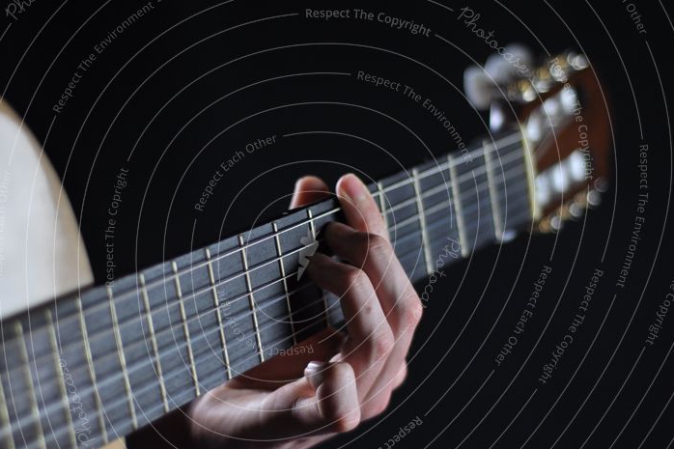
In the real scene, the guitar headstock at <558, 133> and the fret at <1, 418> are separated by 293mm, point to point.
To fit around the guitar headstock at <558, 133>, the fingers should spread 77mm.
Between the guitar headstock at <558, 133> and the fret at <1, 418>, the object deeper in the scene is the guitar headstock.
